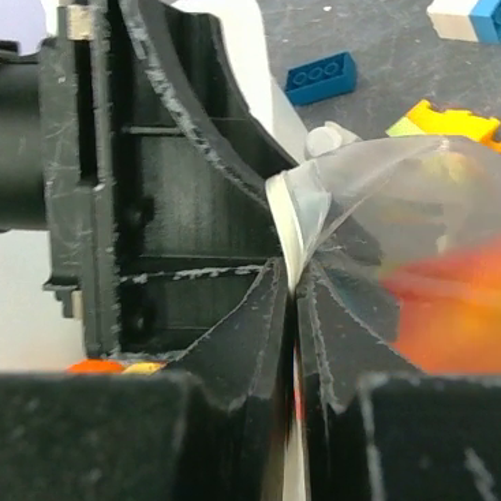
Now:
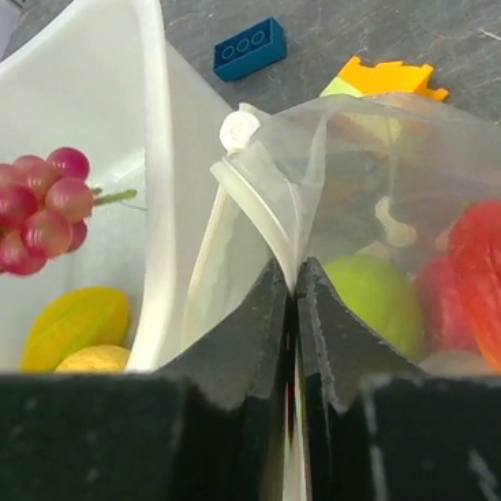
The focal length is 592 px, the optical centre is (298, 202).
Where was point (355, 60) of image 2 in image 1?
[424, 103]
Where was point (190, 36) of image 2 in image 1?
hidden
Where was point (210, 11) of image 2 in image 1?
[286, 36]
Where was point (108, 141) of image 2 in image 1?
hidden
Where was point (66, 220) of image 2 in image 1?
moved
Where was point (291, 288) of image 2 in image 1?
on the gripper
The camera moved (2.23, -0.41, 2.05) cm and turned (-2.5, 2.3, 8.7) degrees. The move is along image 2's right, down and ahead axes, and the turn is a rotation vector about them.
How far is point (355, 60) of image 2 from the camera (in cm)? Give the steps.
In image 1: (424, 103)
Lens distortion: small
With the camera's turn undone = (424, 103) rotated by (2.5, -2.3, -8.7) degrees = (382, 61)
Disparity in x = 382 - 355 = 27 px
Pixels from centre = 382 - 298 = 84 px
Depth = (focal length * move right - pixels from centre * move ahead) / disparity = (592 * 2.23 - 84 * 2.05) / 27 = (1320.16 - 172.2) / 27 = 1147.96 / 27 = 42.5 cm
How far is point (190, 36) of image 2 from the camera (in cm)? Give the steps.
In image 1: hidden, so can't triangulate
Depth ~ 60.0 cm
